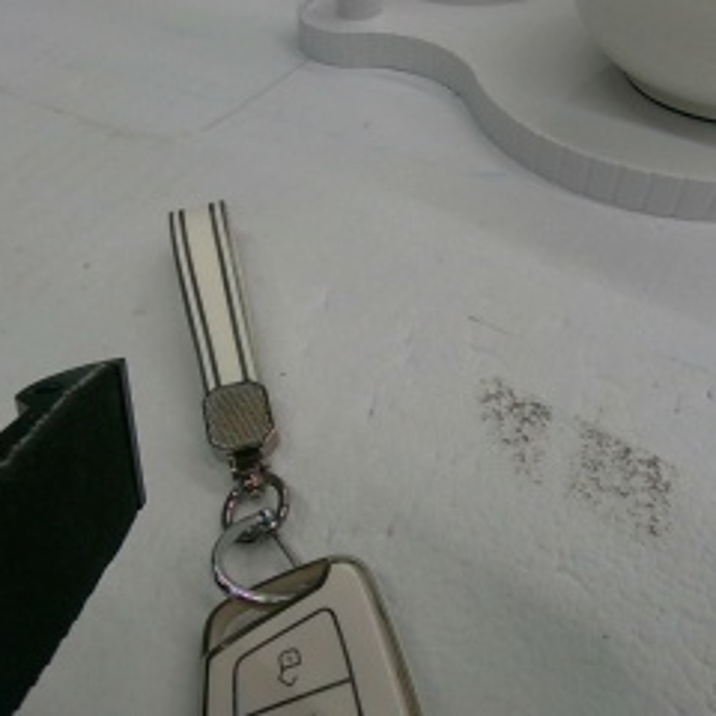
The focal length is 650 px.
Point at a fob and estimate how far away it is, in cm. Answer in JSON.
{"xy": [302, 657], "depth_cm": 11.3}
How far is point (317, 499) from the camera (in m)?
0.150
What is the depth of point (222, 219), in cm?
18.9
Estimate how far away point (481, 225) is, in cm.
21.2
